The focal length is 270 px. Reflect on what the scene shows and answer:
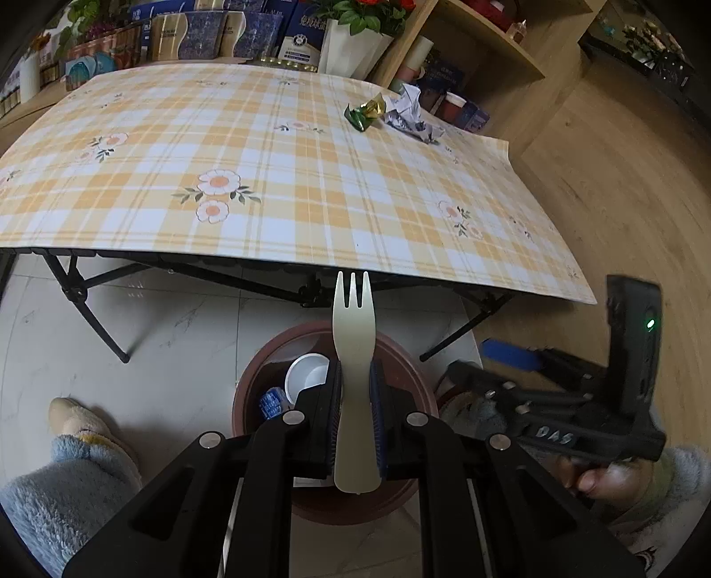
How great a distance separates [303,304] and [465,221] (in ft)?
0.832

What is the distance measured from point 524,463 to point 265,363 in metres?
0.299

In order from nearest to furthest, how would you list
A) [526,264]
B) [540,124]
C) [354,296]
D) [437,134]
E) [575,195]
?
[354,296]
[526,264]
[437,134]
[575,195]
[540,124]

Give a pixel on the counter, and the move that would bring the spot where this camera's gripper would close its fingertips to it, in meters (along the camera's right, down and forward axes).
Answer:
(311,200), offset (-0.037, -0.119, 0.100)

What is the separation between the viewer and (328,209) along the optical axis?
23.3 centimetres

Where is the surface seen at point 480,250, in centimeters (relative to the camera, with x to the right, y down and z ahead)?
(15.2, -5.4, 30.0)

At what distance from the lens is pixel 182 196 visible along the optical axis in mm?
180

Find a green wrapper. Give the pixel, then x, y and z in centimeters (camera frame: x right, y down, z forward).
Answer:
(365,114), at (1.9, -28.0, 35.6)

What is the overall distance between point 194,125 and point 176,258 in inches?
7.78

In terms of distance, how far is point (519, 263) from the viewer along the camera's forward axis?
0.334 metres

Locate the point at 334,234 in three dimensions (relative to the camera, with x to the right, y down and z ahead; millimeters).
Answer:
(-16, -49, 219)

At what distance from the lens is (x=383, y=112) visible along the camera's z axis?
0.354 meters

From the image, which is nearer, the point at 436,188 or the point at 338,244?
the point at 338,244

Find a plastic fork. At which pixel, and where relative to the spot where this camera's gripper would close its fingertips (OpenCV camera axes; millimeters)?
(353, 356), offset (0, -6, 0)

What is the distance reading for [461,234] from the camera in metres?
0.302

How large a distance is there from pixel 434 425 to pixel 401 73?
0.783 meters

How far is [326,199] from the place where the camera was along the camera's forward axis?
0.239 meters

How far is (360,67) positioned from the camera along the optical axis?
0.513 metres

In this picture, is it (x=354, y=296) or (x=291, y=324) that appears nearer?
(x=354, y=296)

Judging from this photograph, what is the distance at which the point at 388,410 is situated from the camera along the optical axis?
0.270 ft
